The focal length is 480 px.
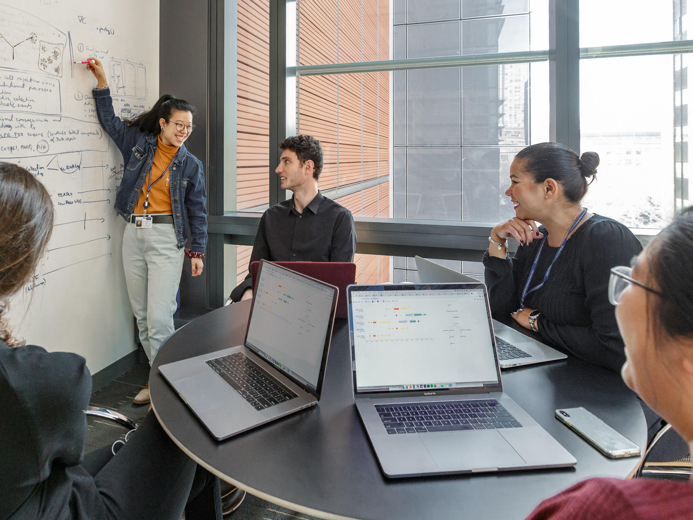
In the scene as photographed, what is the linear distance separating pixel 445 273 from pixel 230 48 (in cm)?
260

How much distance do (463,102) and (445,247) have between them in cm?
100

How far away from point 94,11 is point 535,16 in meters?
2.61

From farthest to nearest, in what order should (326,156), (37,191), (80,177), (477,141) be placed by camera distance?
(326,156)
(477,141)
(80,177)
(37,191)

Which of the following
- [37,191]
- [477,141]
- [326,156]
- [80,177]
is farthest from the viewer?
[326,156]

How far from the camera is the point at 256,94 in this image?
3.71 metres

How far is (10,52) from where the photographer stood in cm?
219

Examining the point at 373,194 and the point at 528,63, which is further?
the point at 373,194

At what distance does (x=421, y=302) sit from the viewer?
1203mm

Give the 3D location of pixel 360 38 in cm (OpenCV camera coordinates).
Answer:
(11, -189, 414)

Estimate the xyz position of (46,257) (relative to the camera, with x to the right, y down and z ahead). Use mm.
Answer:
(-1542, -15, 2390)

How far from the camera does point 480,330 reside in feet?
4.00

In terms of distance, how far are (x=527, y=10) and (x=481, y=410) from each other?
2.77 m

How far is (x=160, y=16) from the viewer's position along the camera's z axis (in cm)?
333

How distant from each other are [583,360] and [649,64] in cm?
215

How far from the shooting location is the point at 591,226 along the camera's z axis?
69.1 inches

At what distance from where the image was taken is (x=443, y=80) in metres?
3.26

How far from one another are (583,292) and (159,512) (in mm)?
1483

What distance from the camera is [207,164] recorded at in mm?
3393

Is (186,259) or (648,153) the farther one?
(186,259)

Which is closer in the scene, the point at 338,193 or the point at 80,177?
the point at 80,177

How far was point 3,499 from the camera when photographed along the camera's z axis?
81cm

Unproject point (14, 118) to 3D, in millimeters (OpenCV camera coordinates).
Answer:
(-1596, -682, 2230)
